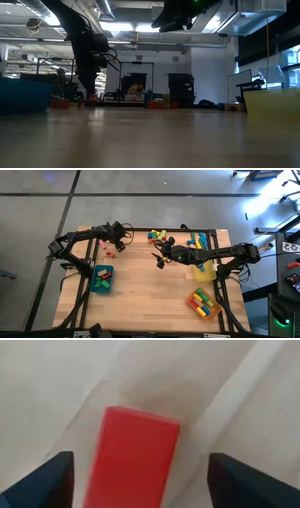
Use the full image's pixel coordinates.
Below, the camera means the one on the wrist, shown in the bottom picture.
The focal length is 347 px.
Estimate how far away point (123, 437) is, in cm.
13.2
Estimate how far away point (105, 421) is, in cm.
13.3
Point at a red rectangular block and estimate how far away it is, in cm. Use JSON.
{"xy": [124, 487], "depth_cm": 13.3}
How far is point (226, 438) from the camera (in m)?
0.156
